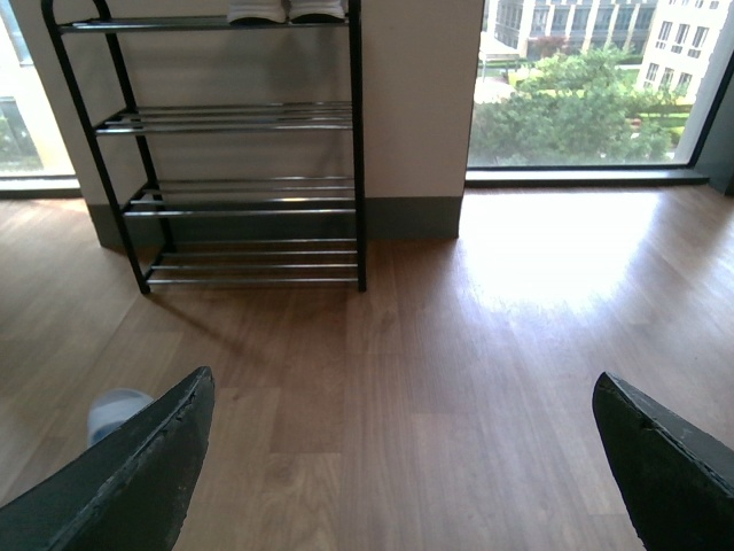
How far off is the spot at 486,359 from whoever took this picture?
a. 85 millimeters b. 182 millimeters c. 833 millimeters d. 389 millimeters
c.
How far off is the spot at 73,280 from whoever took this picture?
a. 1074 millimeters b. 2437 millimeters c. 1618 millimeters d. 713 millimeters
a.
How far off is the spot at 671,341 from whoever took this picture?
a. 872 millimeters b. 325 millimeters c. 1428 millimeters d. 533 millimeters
a.
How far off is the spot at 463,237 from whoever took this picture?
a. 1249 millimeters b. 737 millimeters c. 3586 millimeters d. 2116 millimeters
a.
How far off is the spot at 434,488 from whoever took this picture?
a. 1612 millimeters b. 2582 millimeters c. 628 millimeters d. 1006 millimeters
c.
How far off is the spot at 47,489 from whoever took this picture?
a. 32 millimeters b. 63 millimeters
b.
